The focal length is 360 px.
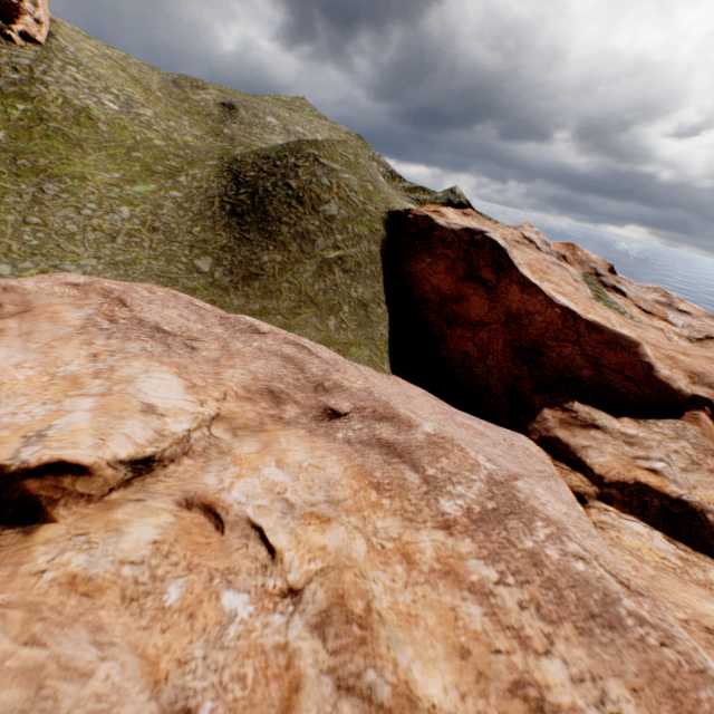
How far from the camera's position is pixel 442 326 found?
2739 cm

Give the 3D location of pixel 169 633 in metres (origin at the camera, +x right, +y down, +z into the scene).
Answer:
(-4.76, 6.99, 9.03)

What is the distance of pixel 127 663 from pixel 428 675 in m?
7.22

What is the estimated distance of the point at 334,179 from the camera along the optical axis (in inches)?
1189

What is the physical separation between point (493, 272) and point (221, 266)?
19.1 meters

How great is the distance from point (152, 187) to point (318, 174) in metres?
13.4

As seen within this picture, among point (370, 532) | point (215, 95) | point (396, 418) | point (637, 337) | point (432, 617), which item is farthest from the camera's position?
point (215, 95)

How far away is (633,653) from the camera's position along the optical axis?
30.4ft

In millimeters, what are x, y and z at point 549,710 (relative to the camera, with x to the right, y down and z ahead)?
(4523, 8299, 8391)

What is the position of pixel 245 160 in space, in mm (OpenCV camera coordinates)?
(-10290, -18253, 33094)

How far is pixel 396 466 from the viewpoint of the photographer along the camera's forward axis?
13609 mm

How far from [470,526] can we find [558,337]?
16.9m

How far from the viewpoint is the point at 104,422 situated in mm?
12414

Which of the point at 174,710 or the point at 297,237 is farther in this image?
the point at 297,237

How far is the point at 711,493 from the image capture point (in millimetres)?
18219

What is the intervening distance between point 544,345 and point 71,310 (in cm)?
2749

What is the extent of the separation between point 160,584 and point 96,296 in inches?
588

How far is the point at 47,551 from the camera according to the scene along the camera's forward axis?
966cm

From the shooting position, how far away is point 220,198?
28672mm

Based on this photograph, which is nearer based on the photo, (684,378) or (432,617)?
(432,617)

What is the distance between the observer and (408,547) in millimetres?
11297

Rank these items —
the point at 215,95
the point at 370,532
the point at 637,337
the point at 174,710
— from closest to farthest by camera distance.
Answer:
the point at 174,710, the point at 370,532, the point at 637,337, the point at 215,95
